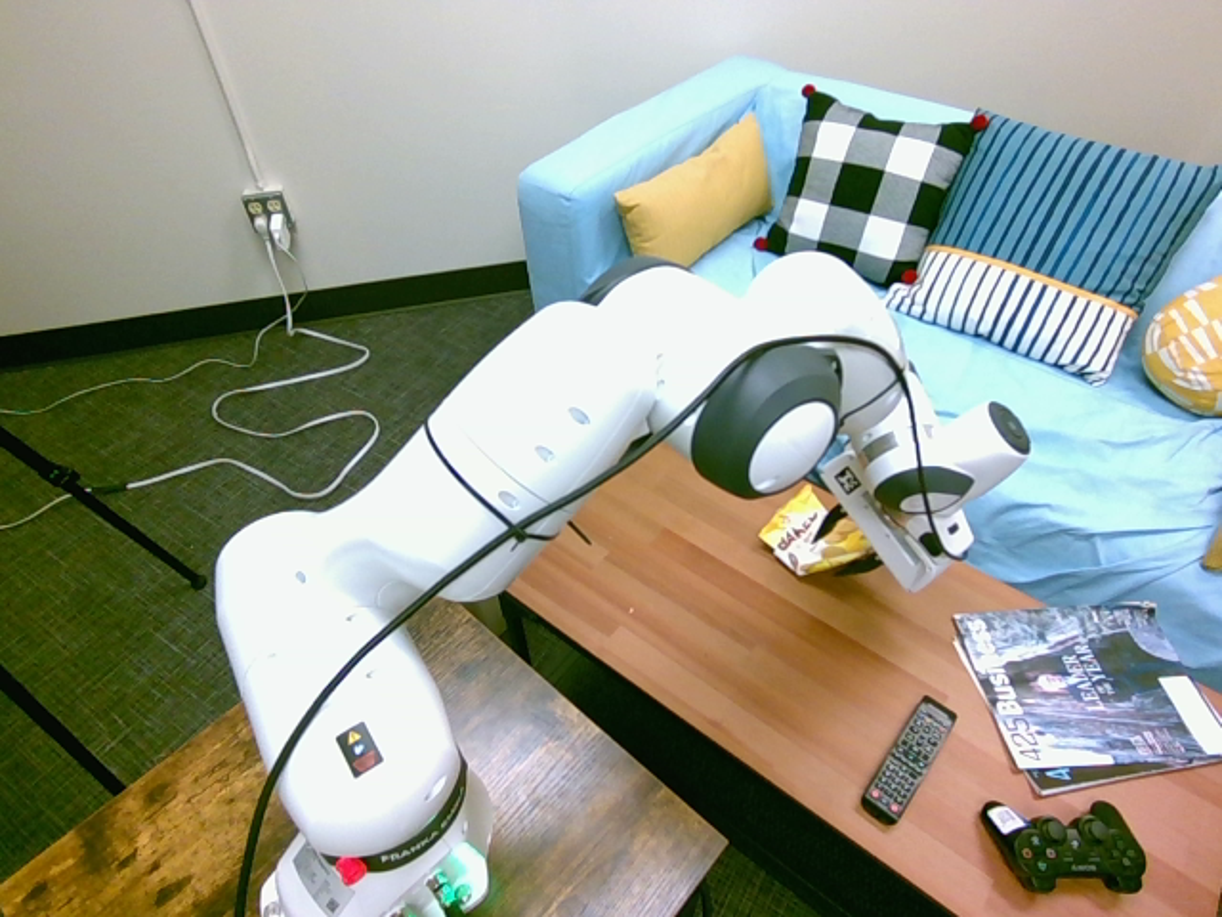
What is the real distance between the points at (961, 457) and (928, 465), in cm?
4.0
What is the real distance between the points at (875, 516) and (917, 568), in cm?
8.0
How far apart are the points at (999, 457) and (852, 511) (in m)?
0.234
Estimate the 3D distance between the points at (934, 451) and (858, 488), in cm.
20.2
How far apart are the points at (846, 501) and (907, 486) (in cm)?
21.7
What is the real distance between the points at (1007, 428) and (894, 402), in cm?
25.6
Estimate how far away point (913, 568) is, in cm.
93.0
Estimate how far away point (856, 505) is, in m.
0.976
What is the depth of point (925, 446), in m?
0.773
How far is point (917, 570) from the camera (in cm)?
92.6
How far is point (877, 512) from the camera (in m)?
0.952
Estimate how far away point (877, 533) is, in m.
0.961
